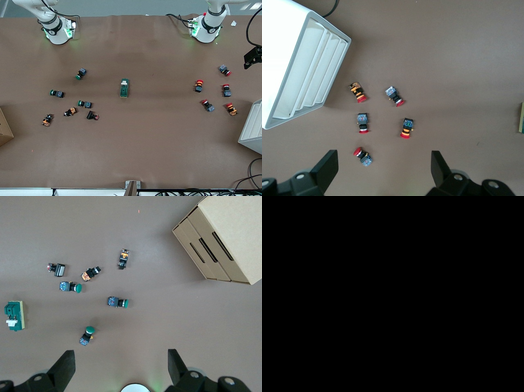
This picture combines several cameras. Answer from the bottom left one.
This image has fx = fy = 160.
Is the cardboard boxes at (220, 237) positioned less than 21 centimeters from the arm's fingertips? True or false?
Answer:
False
